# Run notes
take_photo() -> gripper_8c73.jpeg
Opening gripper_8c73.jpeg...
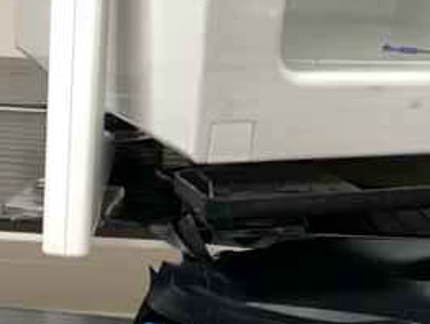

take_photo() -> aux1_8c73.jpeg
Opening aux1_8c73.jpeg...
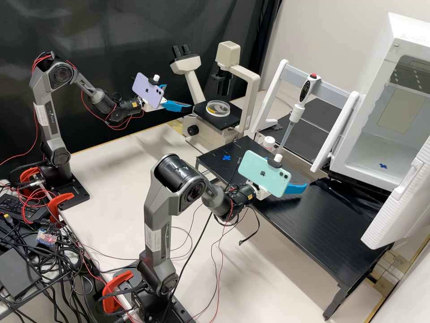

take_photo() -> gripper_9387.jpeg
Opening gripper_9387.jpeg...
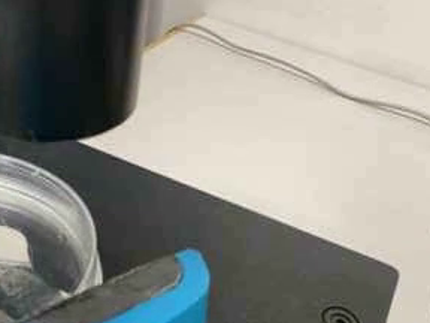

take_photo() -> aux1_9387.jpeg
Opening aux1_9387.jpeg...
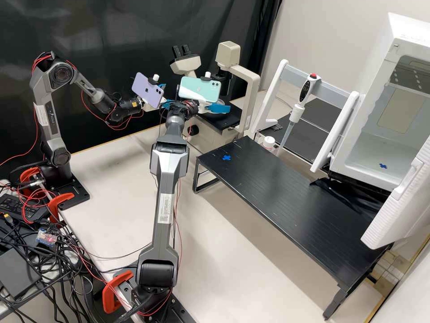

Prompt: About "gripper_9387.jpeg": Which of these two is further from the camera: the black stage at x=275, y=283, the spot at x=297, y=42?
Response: the spot at x=297, y=42

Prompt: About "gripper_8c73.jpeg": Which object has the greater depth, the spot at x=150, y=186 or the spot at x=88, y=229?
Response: the spot at x=150, y=186

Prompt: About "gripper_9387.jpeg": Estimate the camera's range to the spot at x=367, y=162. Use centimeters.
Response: 66.1 cm

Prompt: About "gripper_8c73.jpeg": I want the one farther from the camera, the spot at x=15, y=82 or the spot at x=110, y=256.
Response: the spot at x=15, y=82

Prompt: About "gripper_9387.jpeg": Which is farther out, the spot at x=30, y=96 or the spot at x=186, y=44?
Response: the spot at x=186, y=44

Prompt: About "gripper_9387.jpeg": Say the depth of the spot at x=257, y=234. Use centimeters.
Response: 25.6 cm

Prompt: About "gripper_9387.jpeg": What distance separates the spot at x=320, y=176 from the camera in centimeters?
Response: 62.9 cm

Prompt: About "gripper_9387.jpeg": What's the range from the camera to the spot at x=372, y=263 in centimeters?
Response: 25.0 cm

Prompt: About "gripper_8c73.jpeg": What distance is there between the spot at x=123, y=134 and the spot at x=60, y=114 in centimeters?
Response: 9.8 cm

